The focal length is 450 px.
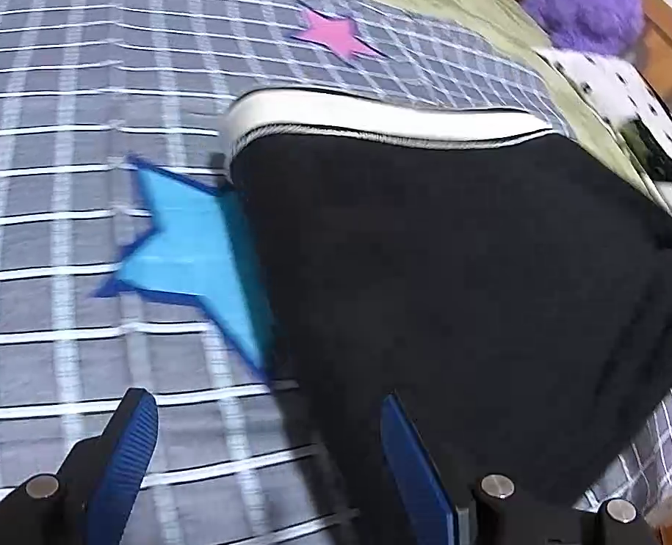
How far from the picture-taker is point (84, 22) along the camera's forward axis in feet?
1.093

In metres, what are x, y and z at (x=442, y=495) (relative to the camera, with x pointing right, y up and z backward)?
(0.021, -0.041, -0.075)

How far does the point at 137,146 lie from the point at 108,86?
0.236 feet

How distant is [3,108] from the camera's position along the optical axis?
0.810 feet

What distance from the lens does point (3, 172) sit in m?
0.226

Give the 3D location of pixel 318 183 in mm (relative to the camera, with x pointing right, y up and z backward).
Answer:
(-9, 50, -254)

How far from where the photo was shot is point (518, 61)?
69.3cm

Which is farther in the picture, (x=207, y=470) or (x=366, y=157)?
(x=366, y=157)

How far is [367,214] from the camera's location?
254 mm

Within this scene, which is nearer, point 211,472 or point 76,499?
point 76,499

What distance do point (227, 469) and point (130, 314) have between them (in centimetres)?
9.5

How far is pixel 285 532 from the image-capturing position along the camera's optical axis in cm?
19.0

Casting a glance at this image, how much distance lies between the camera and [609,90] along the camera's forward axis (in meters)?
0.918

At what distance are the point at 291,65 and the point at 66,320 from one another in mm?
328

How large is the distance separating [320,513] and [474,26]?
94.9cm

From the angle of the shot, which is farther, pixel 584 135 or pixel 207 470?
pixel 584 135

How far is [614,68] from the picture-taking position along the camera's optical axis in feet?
3.257
